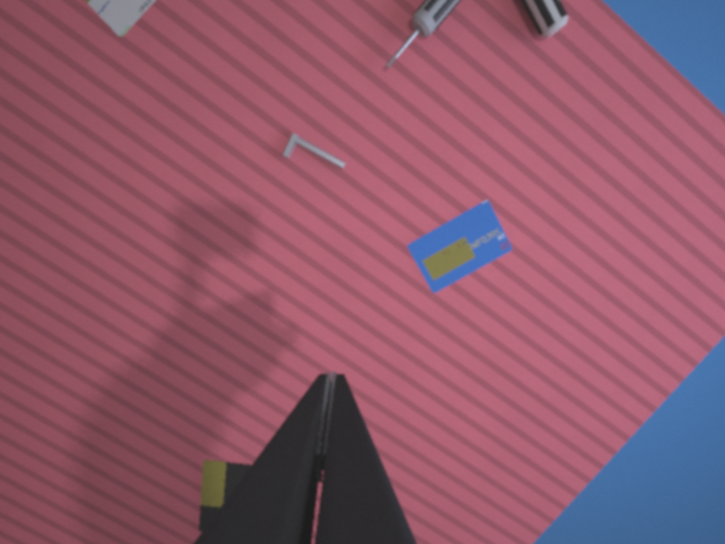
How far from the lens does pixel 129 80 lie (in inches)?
13.55

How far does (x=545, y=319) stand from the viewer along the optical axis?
1.241 feet

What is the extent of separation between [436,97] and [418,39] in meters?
0.049

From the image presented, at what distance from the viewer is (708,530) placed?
1.416 metres

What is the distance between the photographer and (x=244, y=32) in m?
0.338

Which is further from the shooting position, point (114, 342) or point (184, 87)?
point (114, 342)

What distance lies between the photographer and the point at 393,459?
0.401 metres

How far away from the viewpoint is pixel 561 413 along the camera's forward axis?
0.394 meters

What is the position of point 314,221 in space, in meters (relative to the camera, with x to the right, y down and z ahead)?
(-0.043, -0.046, 0.363)

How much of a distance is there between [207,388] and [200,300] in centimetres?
9.0

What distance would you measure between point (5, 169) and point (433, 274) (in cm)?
39.2

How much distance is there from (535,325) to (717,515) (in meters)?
1.783

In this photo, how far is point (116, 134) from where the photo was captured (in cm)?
35.1

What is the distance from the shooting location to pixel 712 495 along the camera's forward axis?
1392mm

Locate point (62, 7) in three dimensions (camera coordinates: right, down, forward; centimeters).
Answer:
(-24.4, -21.5, 33.6)
